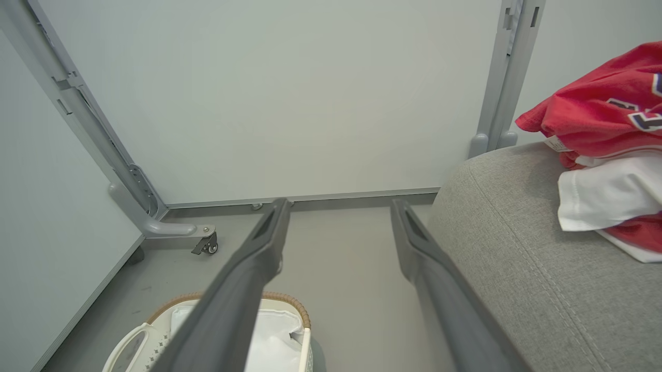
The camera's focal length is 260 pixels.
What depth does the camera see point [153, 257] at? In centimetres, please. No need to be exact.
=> 76 centimetres.
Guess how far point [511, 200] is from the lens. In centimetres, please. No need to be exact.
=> Approximately 29 centimetres.
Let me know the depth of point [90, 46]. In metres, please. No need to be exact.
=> Roughly 0.55 metres from the viewpoint.
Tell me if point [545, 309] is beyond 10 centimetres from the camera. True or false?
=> True
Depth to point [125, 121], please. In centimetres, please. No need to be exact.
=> Looks like 66 centimetres.
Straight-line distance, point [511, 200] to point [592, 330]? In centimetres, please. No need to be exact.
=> Just about 15 centimetres.
